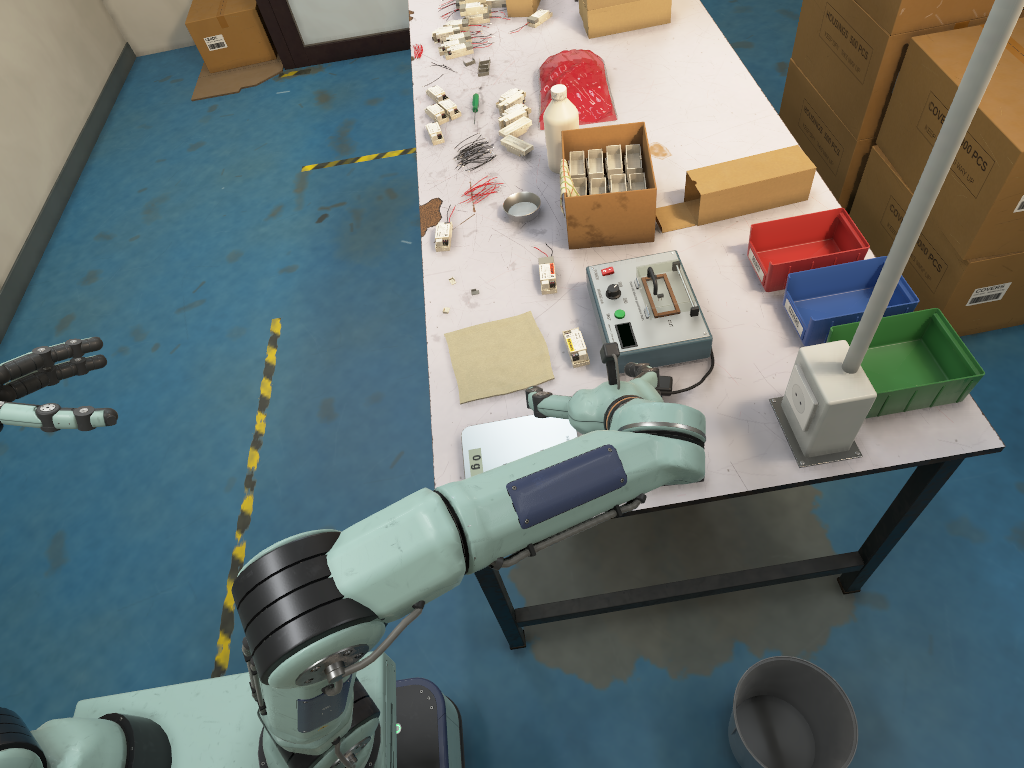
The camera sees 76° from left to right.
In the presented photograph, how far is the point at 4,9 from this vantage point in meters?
3.21

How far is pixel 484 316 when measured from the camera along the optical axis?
1.47 m

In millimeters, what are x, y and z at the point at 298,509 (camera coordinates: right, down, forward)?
(-686, 403, 2122)

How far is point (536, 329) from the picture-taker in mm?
1421

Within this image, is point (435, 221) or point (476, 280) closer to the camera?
point (476, 280)

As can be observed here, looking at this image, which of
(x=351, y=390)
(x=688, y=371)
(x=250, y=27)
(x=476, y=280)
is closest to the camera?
(x=688, y=371)

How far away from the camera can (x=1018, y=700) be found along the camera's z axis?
5.073 ft

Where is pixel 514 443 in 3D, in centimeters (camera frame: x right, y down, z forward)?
(0.5, 11.2, 124.0)

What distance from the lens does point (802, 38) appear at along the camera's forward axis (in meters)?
2.53

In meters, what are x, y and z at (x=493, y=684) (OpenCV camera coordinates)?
(-0.048, 0.785, 1.725)

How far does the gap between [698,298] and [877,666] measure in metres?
1.03

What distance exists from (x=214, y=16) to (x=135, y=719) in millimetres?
4008

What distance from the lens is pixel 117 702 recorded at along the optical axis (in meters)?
1.06

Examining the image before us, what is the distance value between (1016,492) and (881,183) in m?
1.07

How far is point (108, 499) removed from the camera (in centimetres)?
224.7

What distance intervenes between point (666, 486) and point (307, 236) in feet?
7.60

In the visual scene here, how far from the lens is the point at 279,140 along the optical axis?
3490 millimetres

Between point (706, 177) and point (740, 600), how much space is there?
3.595 feet

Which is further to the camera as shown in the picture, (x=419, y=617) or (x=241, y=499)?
(x=241, y=499)

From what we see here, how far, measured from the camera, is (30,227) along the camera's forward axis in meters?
3.12

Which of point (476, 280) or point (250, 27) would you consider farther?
point (250, 27)

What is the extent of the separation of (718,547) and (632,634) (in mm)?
350

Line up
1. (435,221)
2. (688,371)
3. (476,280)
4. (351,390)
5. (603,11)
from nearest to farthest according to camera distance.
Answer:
1. (688,371)
2. (476,280)
3. (435,221)
4. (603,11)
5. (351,390)
